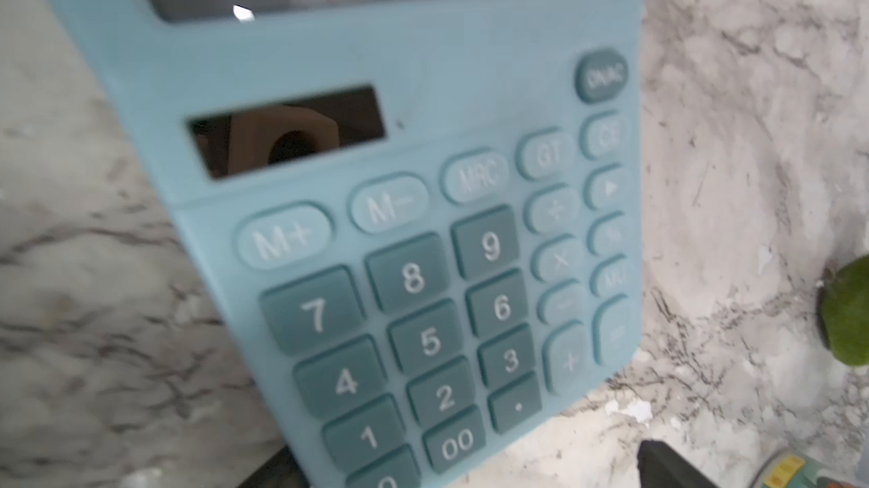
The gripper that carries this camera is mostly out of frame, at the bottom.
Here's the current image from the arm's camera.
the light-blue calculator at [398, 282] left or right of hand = left
